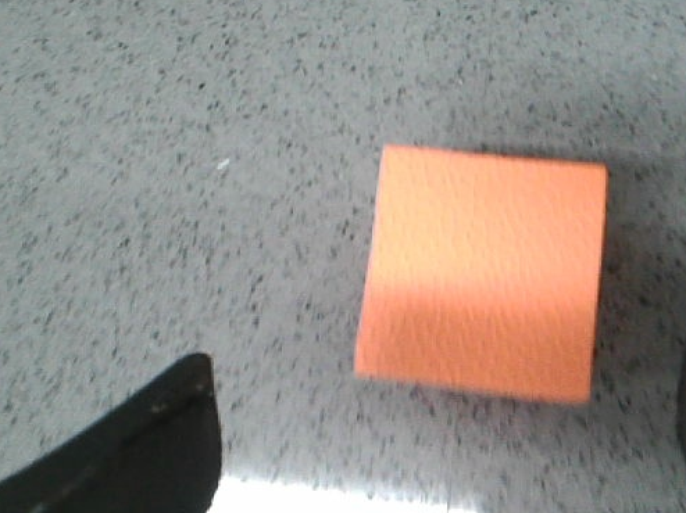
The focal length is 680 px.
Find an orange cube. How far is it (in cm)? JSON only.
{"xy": [485, 273], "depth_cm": 17.9}
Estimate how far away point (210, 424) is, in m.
0.108
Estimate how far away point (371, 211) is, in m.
0.246
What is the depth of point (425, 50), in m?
0.257
